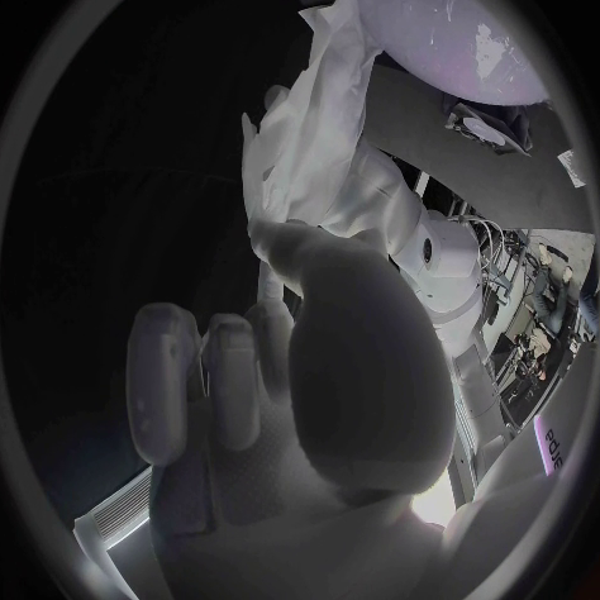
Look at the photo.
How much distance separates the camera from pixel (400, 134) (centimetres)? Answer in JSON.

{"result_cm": 37.2}

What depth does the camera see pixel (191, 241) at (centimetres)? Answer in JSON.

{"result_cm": 48.2}

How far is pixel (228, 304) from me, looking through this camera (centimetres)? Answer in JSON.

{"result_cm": 74.3}

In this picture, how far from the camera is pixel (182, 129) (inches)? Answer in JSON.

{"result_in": 11.8}

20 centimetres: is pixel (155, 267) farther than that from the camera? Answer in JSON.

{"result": true}

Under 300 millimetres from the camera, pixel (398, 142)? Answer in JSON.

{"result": false}

